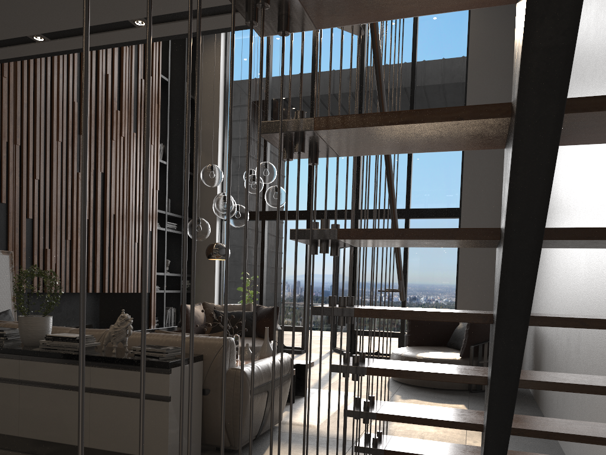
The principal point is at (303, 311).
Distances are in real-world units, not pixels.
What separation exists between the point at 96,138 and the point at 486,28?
599 centimetres

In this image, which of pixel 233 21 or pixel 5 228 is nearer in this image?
pixel 233 21

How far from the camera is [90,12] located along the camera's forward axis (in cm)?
286

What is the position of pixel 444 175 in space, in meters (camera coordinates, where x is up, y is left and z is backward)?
(2.23, -2.31, -8.43)

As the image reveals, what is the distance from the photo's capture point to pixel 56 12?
9.43 feet

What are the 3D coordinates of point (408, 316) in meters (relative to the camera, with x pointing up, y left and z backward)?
(-0.01, -0.32, -1.59)

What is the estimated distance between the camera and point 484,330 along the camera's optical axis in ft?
20.1

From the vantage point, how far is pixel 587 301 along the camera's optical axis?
130 inches

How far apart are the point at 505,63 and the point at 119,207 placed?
6.13 meters

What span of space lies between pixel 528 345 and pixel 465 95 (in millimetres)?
4132

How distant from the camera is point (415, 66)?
8419 millimetres

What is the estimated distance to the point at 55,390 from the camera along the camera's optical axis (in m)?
3.34

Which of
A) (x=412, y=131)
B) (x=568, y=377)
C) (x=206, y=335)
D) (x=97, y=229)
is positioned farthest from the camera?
(x=97, y=229)

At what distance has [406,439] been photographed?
2521 millimetres

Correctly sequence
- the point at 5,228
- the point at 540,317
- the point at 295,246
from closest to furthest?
the point at 295,246 < the point at 540,317 < the point at 5,228

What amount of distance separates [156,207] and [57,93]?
2.28 metres

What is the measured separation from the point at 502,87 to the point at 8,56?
6.86m

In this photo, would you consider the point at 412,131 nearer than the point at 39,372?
Yes

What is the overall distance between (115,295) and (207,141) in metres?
3.50

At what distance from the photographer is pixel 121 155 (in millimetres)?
7267

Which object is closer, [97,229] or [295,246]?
[295,246]

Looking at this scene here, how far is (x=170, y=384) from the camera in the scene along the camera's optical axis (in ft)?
10.1

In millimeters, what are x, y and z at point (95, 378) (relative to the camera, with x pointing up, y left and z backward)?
(-418, 1298, -3241)
